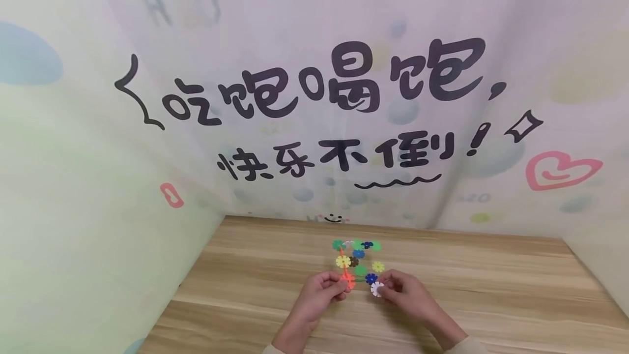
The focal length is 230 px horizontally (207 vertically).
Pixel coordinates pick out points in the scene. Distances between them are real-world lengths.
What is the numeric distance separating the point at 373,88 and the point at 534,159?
15.91 inches

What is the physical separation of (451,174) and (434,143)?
0.378 feet

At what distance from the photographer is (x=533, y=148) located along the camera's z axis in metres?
0.496

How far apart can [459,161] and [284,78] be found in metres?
0.418

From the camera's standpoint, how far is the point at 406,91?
1.359ft

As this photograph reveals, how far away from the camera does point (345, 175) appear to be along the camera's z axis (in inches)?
23.18

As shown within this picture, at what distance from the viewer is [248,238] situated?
72.7 centimetres

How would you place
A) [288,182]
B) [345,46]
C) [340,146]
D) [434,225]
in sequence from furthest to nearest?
1. [434,225]
2. [288,182]
3. [340,146]
4. [345,46]

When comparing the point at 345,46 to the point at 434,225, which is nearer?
the point at 345,46

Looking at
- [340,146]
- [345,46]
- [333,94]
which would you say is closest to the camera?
[345,46]

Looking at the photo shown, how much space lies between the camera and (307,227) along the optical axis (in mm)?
754

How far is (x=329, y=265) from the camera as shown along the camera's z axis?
2.077 feet

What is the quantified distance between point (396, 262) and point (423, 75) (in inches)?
19.60

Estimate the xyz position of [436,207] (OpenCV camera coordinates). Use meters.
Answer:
(0.329, 0.090, 0.637)

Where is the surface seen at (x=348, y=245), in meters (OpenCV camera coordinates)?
(0.079, 0.179, 0.559)

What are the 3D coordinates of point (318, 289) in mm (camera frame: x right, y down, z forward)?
(7, 241, 456)

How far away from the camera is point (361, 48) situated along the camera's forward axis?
1.265 feet

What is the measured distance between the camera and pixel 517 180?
0.551 m

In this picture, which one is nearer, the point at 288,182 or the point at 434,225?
the point at 288,182

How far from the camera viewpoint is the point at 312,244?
2.278ft

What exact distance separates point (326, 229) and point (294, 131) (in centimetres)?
37.8

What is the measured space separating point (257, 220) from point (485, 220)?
0.681m
